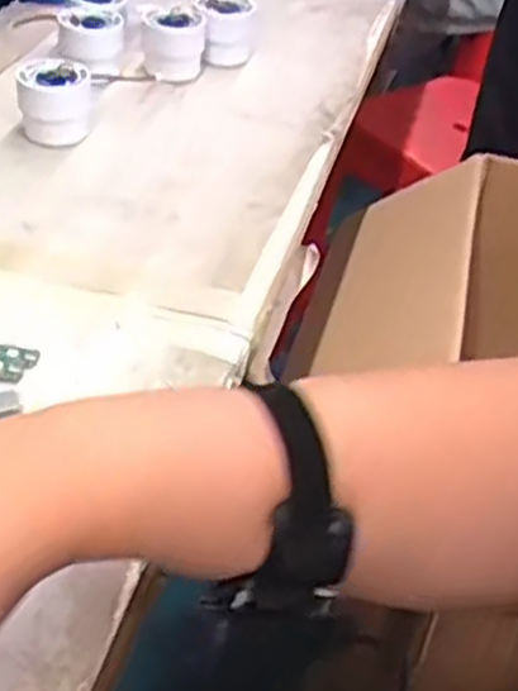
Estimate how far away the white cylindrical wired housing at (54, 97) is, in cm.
72.9
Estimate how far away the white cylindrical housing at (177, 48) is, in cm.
84.4
